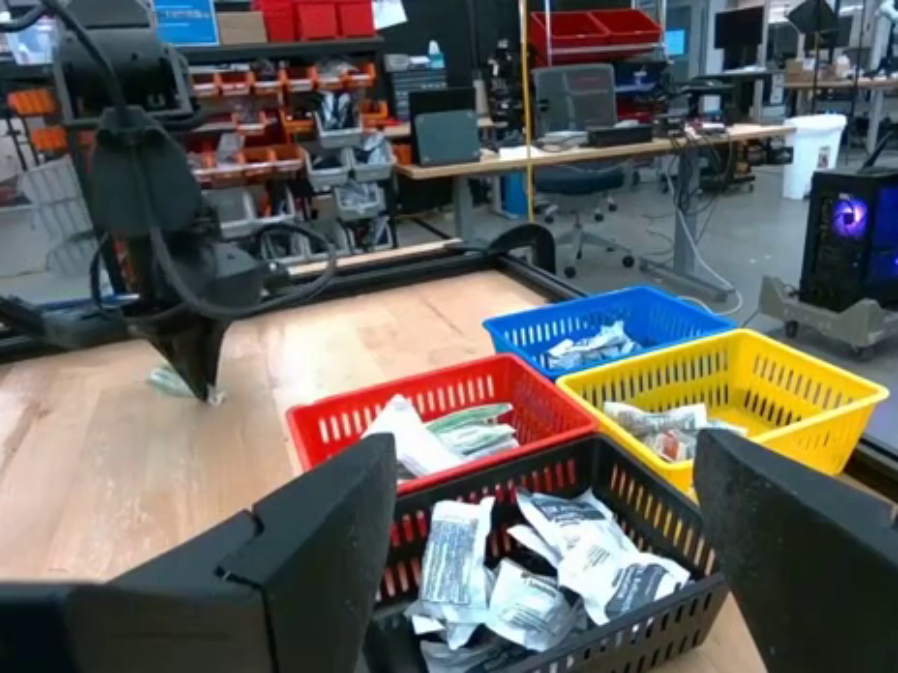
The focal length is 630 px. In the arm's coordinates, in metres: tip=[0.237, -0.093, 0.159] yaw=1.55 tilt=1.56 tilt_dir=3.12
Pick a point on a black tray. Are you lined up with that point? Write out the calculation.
Black tray: at (620, 650)
Where the gripper would land if it went straight down: below the picture
Error right in the picture ≈ 0.030 m
Error up in the picture ≈ 0.087 m
Picture right, in the arm's axes = (cos(yaw), sin(yaw)) = (cos(1.55), sin(1.55)) = (0.021, 1.000)
Picture up, in the arm's axes = (-sin(yaw), cos(yaw)) = (-1.000, 0.021)
Move = error right * picture right + error up * picture up = 0.030 * (0.021, 1.000) + 0.087 * (-1.000, 0.021) = (-0.086, 0.032) m
Goal = tip + move = (0.237, -0.093) + (-0.086, 0.032) = (0.151, -0.061) m
Distance to move = sqrt((-0.086)^2 + 0.032^2) = 0.092 m
Lined up (within 0.02 m)? 0.092 >= 0.02, so no
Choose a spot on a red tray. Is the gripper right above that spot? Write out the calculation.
Red tray: at (494, 380)
Where the gripper would land if it went straight down: below the picture
Error right in the picture ≈ -0.013 m
Error up in the picture ≈ 0.291 m
Picture right, in the arm's axes = (cos(yaw), sin(yaw)) = (cos(1.55), sin(1.55)) = (0.021, 1.000)
Picture up, in the arm's axes = (-sin(yaw), cos(yaw)) = (-1.000, 0.021)
Move = error right * picture right + error up * picture up = -0.013 * (0.021, 1.000) + 0.291 * (-1.000, 0.021) = (-0.291, -0.007) m
Goal = tip + move = (0.237, -0.093) + (-0.291, -0.007) = (-0.054, -0.100) m
Distance to move = sqrt((-0.291)^2 + (-0.007)^2) = 0.291 m
Lined up (within 0.02 m)? 0.291 >= 0.02, so no
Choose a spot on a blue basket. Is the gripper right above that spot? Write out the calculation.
Blue basket: at (662, 321)
Where the gripper would land if it went straight down: below the picture
Error right in the picture ≈ 0.123 m
Error up in the picture ≈ 0.383 m
Picture right, in the arm's axes = (cos(yaw), sin(yaw)) = (cos(1.55), sin(1.55)) = (0.021, 1.000)
Picture up, in the arm's axes = (-sin(yaw), cos(yaw)) = (-1.000, 0.021)
Move = error right * picture right + error up * picture up = 0.123 * (0.021, 1.000) + 0.383 * (-1.000, 0.021) = (-0.380, 0.131) m
Goal = tip + move = (0.237, -0.093) + (-0.380, 0.131) = (-0.143, 0.038) m
Distance to move = sqrt((-0.380)^2 + 0.131^2) = 0.402 m
Lined up (within 0.02 m)? 0.402 >= 0.02, so no
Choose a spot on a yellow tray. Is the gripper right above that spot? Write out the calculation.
Yellow tray: at (800, 403)
Where the gripper would land if it went straight down: below the picture
Error right in the picture ≈ 0.176 m
Error up in the picture ≈ 0.256 m
Picture right, in the arm's axes = (cos(yaw), sin(yaw)) = (cos(1.55), sin(1.55)) = (0.021, 1.000)
Picture up, in the arm's axes = (-sin(yaw), cos(yaw)) = (-1.000, 0.021)
Move = error right * picture right + error up * picture up = 0.176 * (0.021, 1.000) + 0.256 * (-1.000, 0.021) = (-0.252, 0.181) m
Goal = tip + move = (0.237, -0.093) + (-0.252, 0.181) = (-0.015, 0.088) m
Distance to move = sqrt((-0.252)^2 + 0.181^2) = 0.310 m
Lined up (within 0.02 m)? 0.310 >= 0.02, so no
